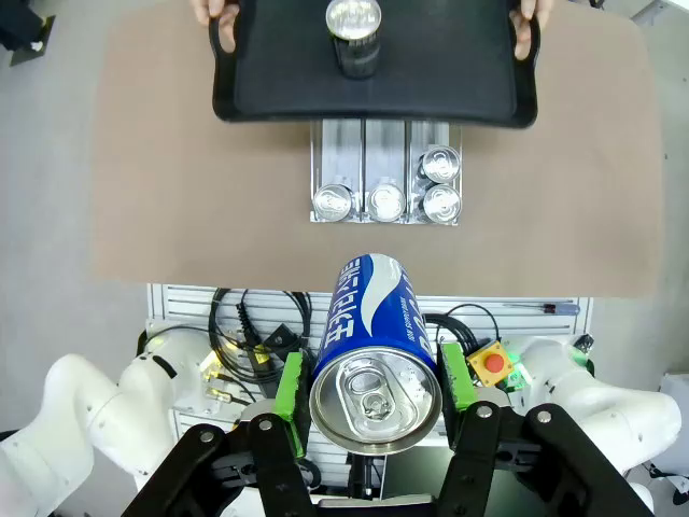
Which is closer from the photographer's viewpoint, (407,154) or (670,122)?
(407,154)

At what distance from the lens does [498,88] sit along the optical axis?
1.436ft

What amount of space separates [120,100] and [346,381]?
80.8 centimetres

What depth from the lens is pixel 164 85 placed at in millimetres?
639

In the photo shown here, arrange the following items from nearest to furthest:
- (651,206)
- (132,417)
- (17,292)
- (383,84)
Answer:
(383,84), (132,417), (651,206), (17,292)

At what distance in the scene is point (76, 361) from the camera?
501mm

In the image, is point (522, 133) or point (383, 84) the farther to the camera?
point (522, 133)

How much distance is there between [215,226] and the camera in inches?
26.59

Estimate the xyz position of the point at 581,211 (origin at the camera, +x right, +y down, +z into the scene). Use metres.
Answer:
(0.421, -0.119, 0.619)

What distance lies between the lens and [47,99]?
144.0 centimetres

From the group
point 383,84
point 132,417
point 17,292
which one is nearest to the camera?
point 383,84

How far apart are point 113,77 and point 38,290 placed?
62.99 inches

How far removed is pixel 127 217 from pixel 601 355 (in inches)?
74.50

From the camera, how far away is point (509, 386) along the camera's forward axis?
77.4 centimetres

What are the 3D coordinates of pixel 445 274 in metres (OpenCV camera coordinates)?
(0.161, -0.004, 0.656)

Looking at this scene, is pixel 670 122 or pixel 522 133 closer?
pixel 522 133

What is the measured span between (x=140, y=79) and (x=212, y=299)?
1.677ft

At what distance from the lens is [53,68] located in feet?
4.62

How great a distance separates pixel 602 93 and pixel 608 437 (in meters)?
0.61

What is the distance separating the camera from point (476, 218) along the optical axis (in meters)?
0.64

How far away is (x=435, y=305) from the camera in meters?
0.81

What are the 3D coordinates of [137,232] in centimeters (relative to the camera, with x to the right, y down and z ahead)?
(-42.6, -8.8, 68.8)

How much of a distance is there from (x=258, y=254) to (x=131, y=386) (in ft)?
1.09
